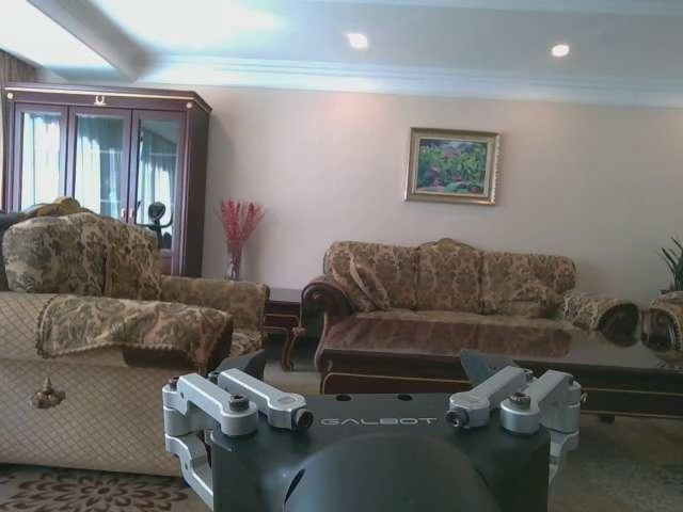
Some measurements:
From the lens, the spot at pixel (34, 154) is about 3.46 m away.
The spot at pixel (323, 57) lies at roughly 3.59 m from the camera.
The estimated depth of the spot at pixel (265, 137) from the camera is 3.76 m.
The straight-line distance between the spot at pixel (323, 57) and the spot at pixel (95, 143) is 2.03 m.
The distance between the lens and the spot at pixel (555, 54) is 3.31 m.
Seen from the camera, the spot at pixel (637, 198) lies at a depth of 3.68 m.
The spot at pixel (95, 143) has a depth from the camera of 3.42 m.
